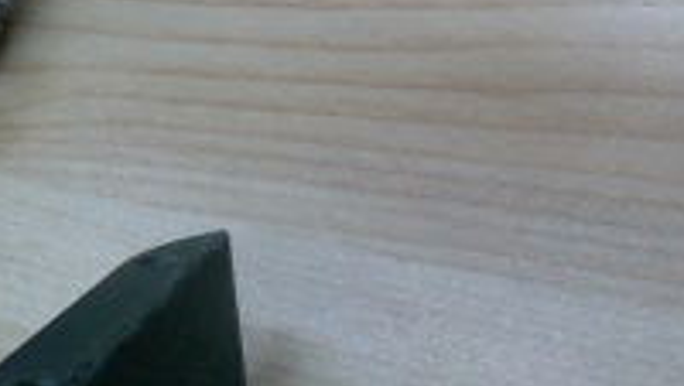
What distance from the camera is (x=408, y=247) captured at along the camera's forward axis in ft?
0.39

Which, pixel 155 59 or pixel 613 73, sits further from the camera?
pixel 155 59

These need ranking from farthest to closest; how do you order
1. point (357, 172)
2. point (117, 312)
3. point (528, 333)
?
1. point (357, 172)
2. point (528, 333)
3. point (117, 312)

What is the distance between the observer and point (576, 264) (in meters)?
0.11

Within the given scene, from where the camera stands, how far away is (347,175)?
0.13 metres

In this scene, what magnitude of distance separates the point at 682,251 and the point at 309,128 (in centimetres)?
6.7

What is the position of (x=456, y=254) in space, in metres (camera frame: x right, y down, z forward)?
(0.018, 0.010, 0.118)

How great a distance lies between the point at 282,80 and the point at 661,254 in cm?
7.5

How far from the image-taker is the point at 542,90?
13.1 centimetres

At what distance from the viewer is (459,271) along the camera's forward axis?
116mm

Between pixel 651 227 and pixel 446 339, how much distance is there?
0.04 m

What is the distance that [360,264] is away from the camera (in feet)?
0.39

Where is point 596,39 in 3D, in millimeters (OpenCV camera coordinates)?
(48, -29, 135)

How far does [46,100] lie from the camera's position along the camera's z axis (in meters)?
0.15

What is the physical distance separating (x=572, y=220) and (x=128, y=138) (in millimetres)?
80

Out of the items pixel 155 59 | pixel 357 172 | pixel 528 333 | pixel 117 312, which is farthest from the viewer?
pixel 155 59

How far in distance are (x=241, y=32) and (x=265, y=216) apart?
4.2 cm

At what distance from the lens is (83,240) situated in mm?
132

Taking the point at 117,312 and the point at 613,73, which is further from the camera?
the point at 613,73

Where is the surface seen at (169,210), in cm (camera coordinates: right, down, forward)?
(-2.8, 0.3, 13.2)

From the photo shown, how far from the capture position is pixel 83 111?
0.15 m

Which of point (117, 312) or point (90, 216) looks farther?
point (90, 216)

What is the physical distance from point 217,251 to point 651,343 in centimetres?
6.3
